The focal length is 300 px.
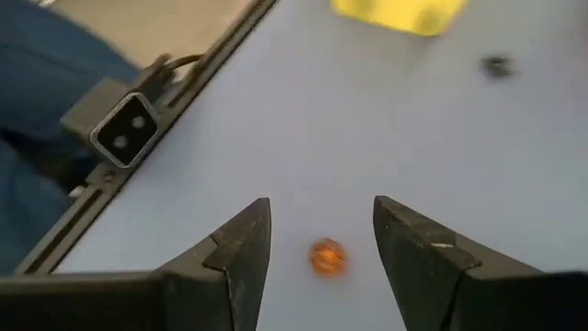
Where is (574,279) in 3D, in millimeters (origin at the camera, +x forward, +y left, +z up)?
(38, -36, -15)

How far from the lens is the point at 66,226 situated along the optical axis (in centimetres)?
20.4

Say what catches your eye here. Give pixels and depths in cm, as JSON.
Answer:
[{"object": "tiny orange pumpkin", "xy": [327, 256], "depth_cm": 20.0}]

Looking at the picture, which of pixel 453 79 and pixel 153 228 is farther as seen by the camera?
pixel 453 79

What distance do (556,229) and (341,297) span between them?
16.6 centimetres

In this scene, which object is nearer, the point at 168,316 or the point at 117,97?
the point at 168,316

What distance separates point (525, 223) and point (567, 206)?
0.128 ft

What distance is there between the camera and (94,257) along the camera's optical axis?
200 mm

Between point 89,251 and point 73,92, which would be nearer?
point 89,251

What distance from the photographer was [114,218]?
21.2cm

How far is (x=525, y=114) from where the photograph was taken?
0.259 meters

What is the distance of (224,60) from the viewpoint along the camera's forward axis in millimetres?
282

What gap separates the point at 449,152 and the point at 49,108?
0.438 metres

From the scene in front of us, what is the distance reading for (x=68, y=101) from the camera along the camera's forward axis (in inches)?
14.17

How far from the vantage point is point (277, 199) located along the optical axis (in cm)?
22.1

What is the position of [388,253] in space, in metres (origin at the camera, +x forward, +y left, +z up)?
(0.092, -0.029, -0.027)

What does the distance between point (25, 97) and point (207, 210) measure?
12.04 inches

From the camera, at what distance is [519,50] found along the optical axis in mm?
294
